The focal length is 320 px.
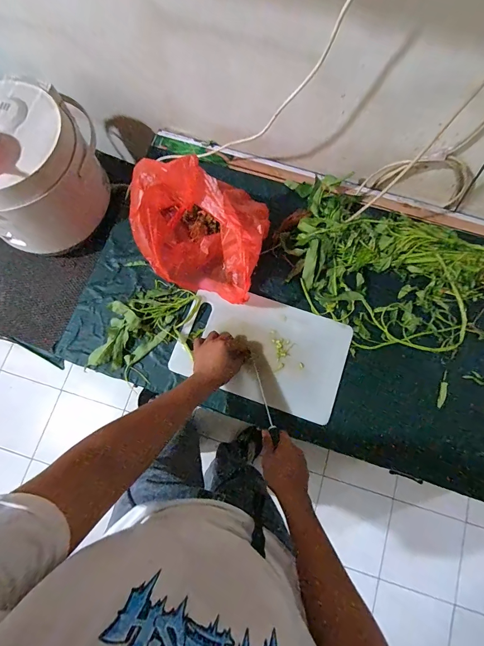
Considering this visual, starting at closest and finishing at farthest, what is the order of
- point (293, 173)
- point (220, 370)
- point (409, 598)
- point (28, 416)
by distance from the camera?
1. point (220, 370)
2. point (293, 173)
3. point (409, 598)
4. point (28, 416)

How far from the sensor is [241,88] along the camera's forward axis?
0.77m

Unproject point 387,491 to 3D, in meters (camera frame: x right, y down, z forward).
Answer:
(0.604, 0.702, 1.333)

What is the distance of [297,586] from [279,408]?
0.986ft

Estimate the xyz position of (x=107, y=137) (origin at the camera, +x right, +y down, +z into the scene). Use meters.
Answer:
(-0.394, -0.544, 0.941)

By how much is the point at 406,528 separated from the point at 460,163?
1.34 metres

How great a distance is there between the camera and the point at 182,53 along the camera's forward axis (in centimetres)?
69.1

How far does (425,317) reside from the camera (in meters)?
0.74

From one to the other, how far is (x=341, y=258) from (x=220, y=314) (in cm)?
31.1

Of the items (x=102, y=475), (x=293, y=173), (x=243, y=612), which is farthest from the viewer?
(x=293, y=173)

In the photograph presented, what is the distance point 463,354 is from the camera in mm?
729

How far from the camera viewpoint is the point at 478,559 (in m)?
1.28

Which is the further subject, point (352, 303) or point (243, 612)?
point (352, 303)

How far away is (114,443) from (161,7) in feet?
2.60

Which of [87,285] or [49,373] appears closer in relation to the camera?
[87,285]

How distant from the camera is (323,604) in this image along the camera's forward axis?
0.42 metres

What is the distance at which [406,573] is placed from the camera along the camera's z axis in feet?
4.16

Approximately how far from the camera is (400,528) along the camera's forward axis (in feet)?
4.28

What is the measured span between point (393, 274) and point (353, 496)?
1.02 m

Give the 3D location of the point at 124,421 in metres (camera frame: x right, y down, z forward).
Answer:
(-0.169, 0.141, 0.459)

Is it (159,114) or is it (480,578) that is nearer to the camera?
(159,114)

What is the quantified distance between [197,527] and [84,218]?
2.308 ft

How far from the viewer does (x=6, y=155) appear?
627 millimetres
